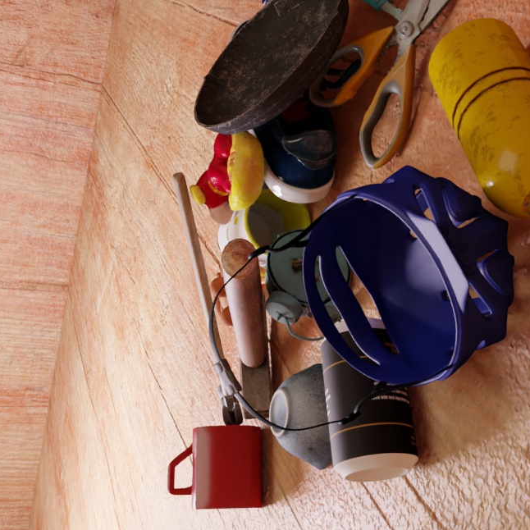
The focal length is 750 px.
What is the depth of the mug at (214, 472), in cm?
92.2
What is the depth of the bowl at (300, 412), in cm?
78.4
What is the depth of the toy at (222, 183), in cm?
83.9
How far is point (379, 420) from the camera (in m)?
0.614
